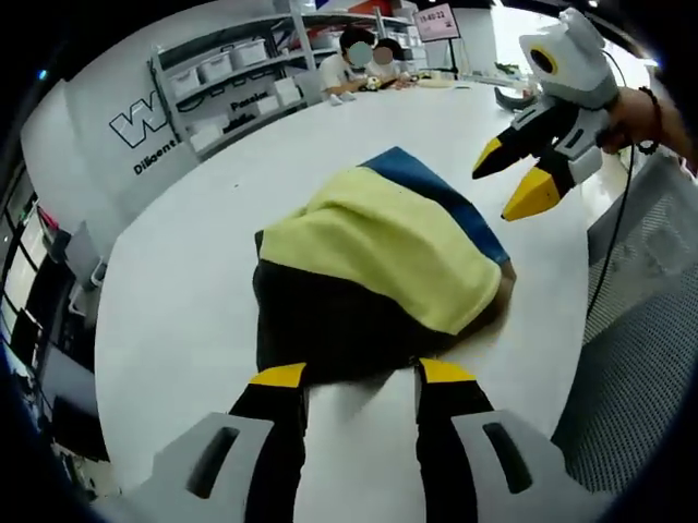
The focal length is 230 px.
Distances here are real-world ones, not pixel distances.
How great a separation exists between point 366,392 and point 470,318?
0.275 ft

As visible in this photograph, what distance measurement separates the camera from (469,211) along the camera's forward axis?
0.205 metres

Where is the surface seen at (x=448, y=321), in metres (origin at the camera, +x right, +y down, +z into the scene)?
(0.056, 0.036, 0.126)

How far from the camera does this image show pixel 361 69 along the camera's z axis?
1.168 metres

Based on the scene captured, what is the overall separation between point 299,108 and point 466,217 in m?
2.942

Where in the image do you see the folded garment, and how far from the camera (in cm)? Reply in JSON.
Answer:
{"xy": [376, 272], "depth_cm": 13.2}

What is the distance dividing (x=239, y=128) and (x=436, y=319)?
2.269 metres

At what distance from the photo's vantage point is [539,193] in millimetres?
114

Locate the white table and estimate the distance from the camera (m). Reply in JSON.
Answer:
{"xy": [196, 304], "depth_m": 0.225}

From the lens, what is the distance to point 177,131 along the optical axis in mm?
1588

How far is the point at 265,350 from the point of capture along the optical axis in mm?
139

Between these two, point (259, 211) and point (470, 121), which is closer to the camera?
point (259, 211)

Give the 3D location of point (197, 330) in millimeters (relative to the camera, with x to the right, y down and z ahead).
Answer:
(-168, 75, 199)

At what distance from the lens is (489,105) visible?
60.9 cm

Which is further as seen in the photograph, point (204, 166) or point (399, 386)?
point (204, 166)

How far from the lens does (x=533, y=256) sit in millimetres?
177

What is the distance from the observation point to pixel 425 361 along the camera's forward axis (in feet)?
0.352

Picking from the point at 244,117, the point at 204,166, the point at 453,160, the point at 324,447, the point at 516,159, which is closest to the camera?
the point at 324,447

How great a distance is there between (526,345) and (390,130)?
19.81 inches
